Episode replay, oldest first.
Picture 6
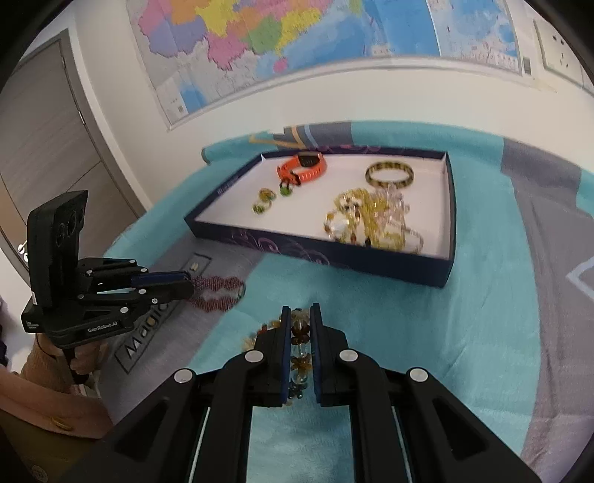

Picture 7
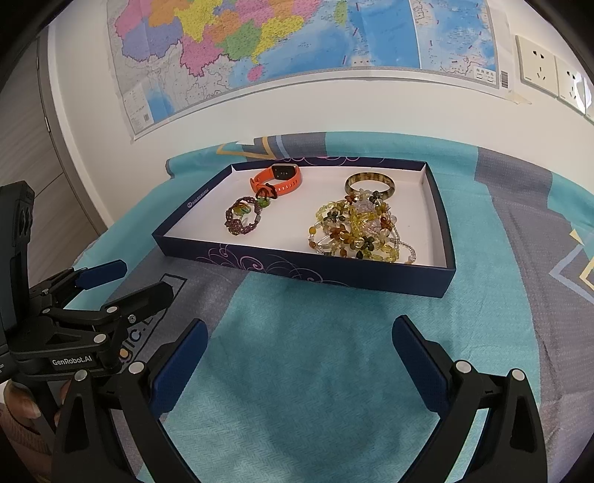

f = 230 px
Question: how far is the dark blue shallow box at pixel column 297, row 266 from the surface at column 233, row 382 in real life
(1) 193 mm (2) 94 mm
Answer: 2

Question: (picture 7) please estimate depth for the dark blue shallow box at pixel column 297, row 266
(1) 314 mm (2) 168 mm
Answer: 2

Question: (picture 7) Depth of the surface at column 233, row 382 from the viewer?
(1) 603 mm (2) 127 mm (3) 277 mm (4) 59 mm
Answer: 2

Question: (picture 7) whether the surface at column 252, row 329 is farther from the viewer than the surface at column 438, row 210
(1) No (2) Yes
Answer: 1

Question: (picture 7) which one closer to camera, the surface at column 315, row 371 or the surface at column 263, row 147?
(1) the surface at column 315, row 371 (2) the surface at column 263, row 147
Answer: 1

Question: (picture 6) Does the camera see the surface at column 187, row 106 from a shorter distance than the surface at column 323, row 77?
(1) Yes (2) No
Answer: 2

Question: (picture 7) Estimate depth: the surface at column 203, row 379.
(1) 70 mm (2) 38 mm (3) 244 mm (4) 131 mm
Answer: 4

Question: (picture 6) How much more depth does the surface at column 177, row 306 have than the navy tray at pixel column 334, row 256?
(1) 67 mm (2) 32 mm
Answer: 2

